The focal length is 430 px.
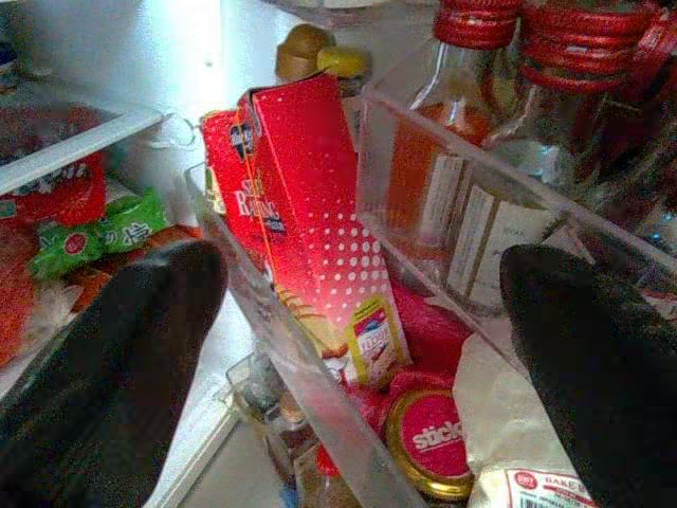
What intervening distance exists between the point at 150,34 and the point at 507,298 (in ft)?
1.635

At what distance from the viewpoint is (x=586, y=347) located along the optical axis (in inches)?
2.84

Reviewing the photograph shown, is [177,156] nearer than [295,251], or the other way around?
[295,251]

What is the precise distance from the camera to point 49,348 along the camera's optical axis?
0.062 meters

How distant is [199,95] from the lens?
489 millimetres

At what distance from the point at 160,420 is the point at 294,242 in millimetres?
206

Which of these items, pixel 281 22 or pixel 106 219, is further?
pixel 106 219

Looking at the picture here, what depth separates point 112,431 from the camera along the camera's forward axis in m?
0.059

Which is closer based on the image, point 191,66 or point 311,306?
point 311,306

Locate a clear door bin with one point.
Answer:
(307,391)

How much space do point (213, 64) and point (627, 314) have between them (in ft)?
1.576

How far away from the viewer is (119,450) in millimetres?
61

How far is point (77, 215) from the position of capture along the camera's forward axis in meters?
0.502

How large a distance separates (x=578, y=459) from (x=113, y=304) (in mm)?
82

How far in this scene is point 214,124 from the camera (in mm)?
320

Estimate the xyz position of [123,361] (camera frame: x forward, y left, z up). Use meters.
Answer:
(0.060, 0.030, -0.016)

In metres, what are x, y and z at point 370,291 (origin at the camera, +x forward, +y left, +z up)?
(0.302, -0.025, -0.031)

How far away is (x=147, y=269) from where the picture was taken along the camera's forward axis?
0.074 m
